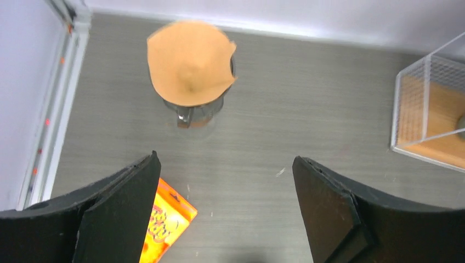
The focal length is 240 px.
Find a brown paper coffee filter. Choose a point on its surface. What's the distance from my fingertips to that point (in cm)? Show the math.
Where the fingertips would meet: at (227, 161), depth ≈ 14.9 cm
Brown paper coffee filter: at (191, 49), depth ≈ 30.7 cm
Forward = object depth − fingertip depth = 30.7 − 14.9 = 15.8 cm
Right of the fingertips ≈ -5.0 cm
Down from the fingertips ≈ -12.6 cm
Straight-line distance = √(forward² + right² + down²) = √(15.8² + (-5.0)² + (-12.6)²) = 20.8 cm
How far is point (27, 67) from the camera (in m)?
0.450
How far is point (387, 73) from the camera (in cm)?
58.1
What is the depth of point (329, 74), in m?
0.558
